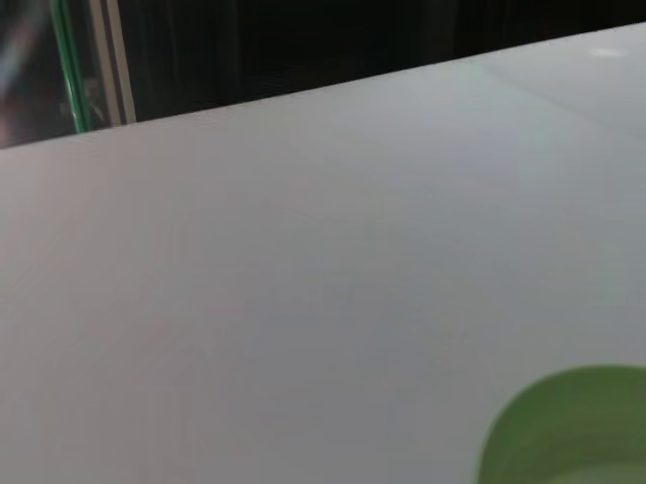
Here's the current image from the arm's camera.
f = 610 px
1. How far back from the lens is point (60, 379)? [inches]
14.5 inches
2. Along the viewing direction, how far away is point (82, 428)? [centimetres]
34.2 centimetres
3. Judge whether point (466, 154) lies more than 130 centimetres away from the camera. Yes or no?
no
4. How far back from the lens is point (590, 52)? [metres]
0.707 metres
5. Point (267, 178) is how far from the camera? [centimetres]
52.8 centimetres
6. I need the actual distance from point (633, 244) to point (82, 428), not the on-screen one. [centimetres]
38.7 centimetres
